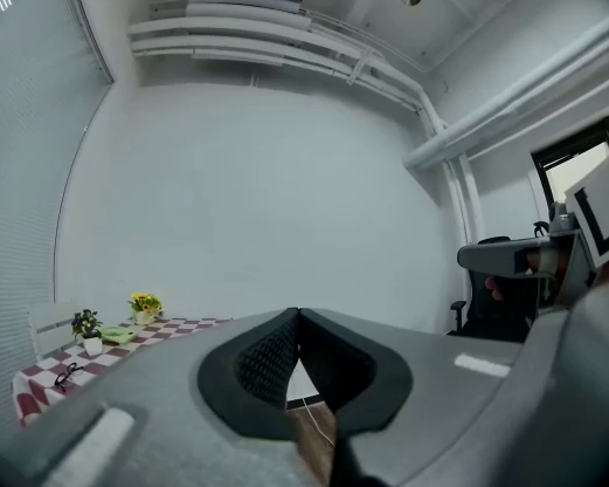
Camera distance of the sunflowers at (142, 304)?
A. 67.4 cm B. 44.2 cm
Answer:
A
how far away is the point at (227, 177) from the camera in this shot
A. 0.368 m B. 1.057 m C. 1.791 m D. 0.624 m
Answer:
B
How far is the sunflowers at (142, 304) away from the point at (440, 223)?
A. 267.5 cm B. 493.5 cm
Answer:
A
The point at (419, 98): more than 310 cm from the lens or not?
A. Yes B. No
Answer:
B
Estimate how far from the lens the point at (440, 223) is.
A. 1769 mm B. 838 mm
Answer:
A
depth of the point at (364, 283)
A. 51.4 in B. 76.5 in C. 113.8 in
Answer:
A
